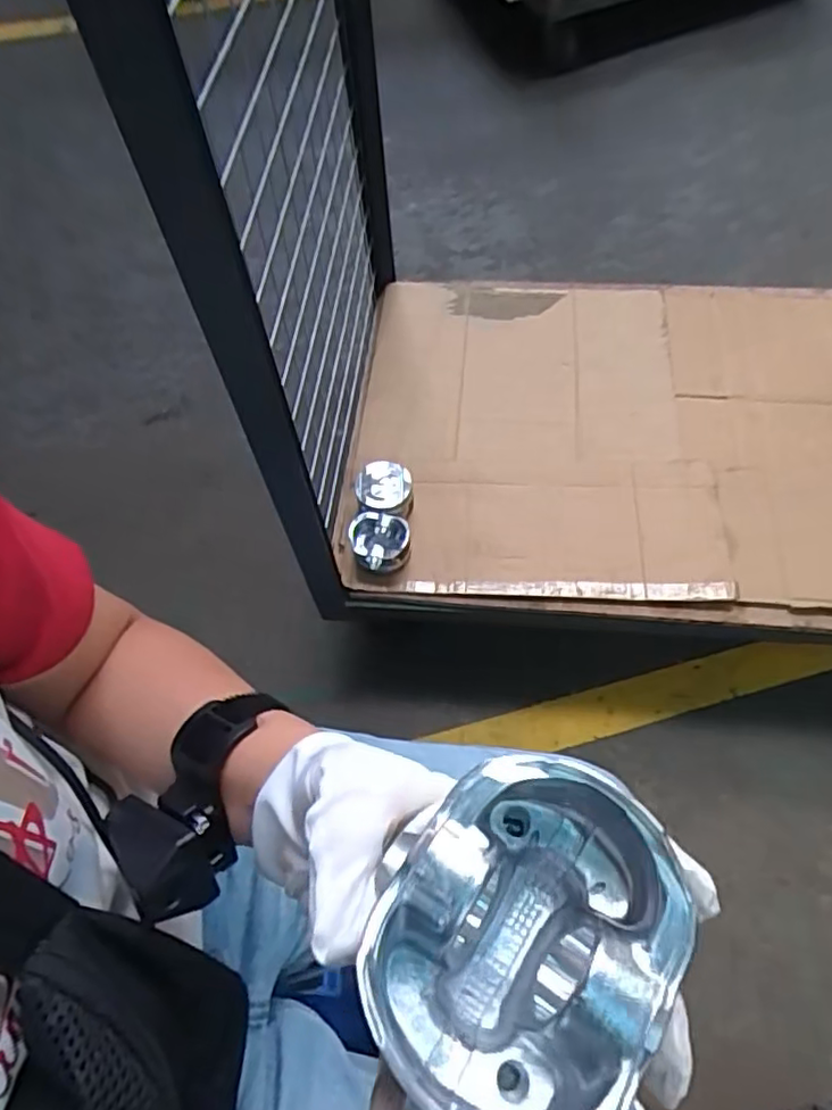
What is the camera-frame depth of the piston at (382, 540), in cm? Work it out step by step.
Edge pixels: (378, 512), (378, 576)
Actual span across the line of sight ≈ 9.6 cm
Span in the image = 576 - 512 = 64 px
Focal length ≈ 670 px
Depth = focal length * actual span / span in the image = 670 * 9.6 / 64 = 100.5 cm
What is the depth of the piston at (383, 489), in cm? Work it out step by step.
Edge pixels: (354, 489), (413, 489)
Actual span across the line of sight ≈ 9.1 cm
Span in the image = 413 - 354 = 59 px
Depth = focal length * actual span / span in the image = 670 * 9.1 / 59 = 103.3 cm
